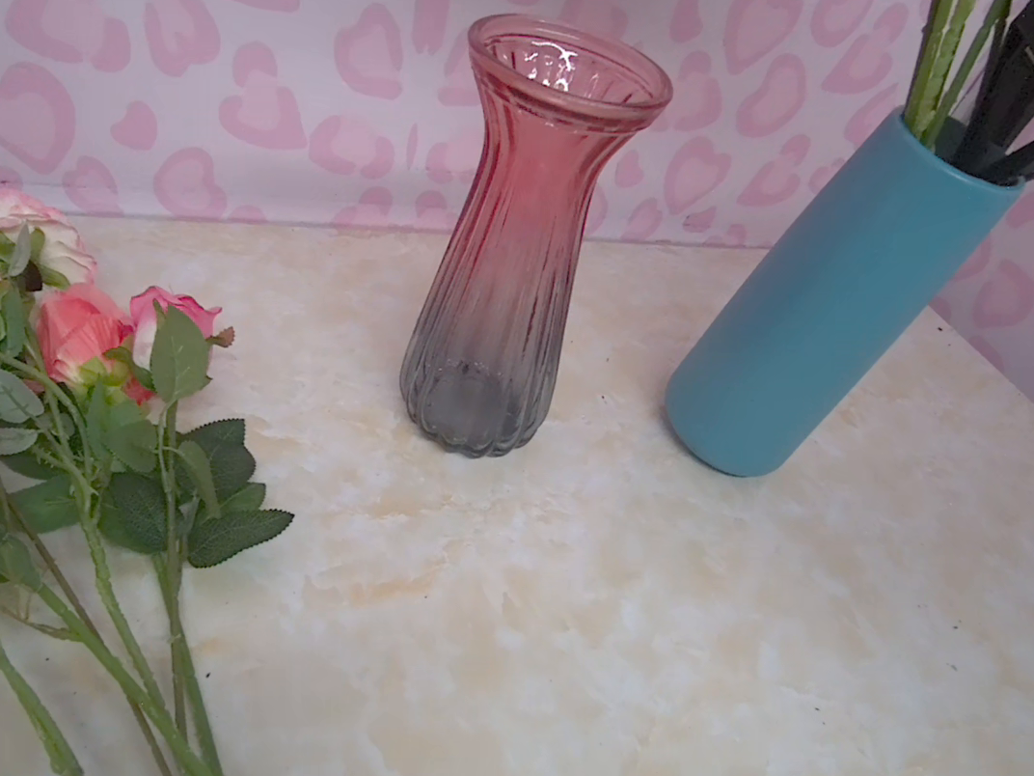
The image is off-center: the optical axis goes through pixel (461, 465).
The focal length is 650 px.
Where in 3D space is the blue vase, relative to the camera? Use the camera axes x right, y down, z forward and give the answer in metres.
0.233, -0.112, 0.348
